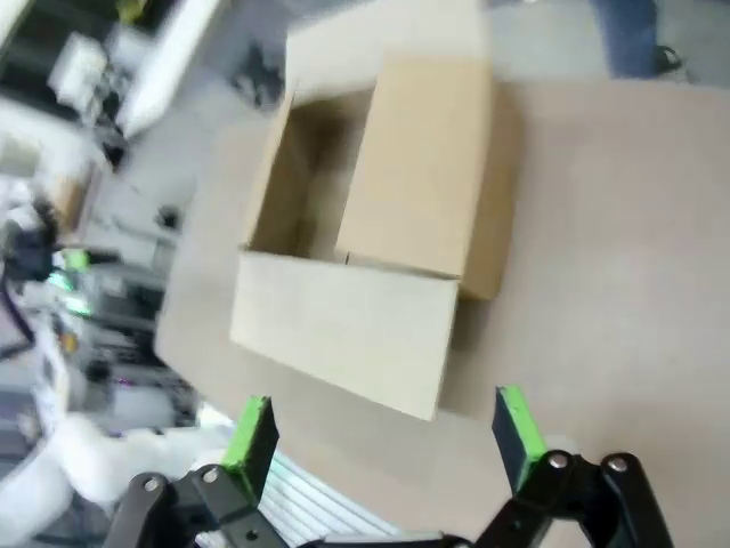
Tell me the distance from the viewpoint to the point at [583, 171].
Approximately 15.1 in.
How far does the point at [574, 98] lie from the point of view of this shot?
Approximately 15.5 in.
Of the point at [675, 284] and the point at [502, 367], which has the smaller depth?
The point at [675, 284].
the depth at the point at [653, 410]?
Approximately 11.7 in.
